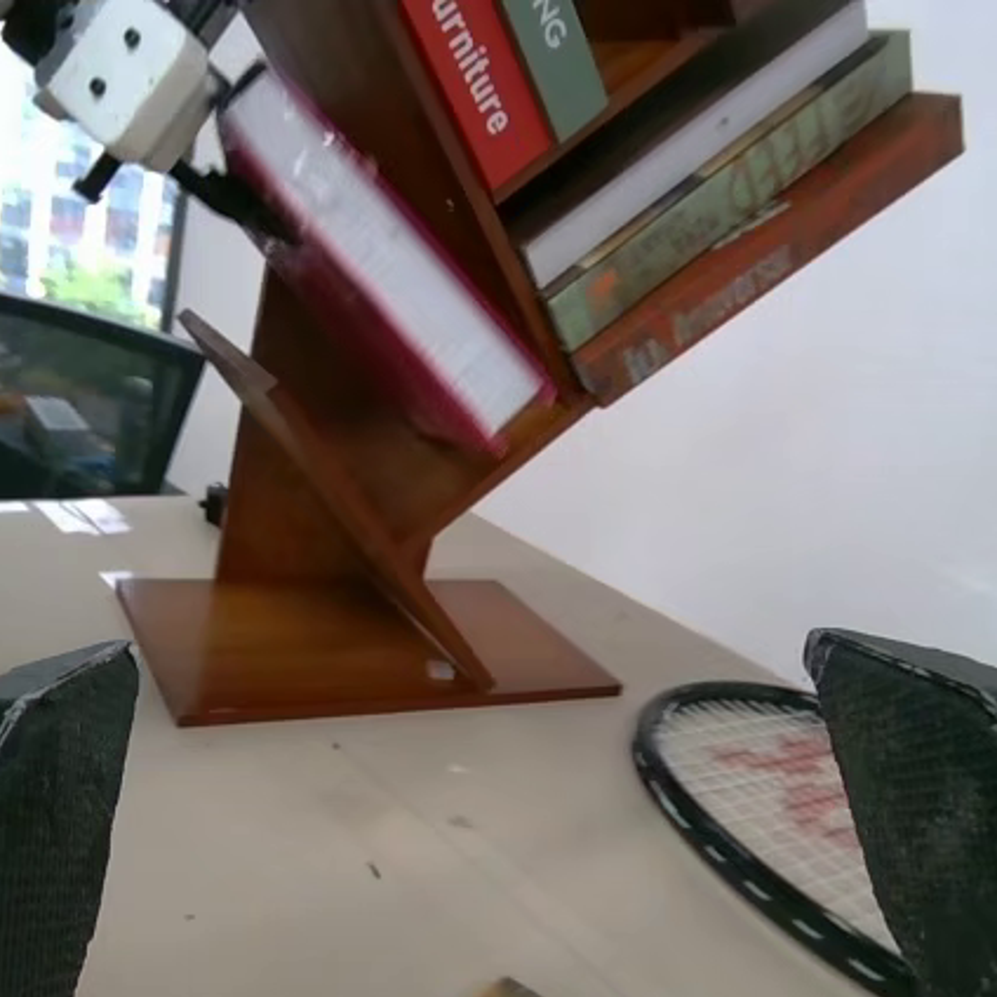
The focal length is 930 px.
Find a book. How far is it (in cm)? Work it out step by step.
Pixel: (911, 142)
Opposite edges: (586, 386), (958, 106)
Apparent size = sqrt((958 - 586)^2 + (386 - 106)^2) = 466 px
Real size: about 22.5 cm
Depth = focal length * real size / apparent size = 930 * 22.5 / 466 = 44.9 cm
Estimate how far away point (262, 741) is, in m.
0.471
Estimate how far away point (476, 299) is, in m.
0.399
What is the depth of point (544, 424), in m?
0.485
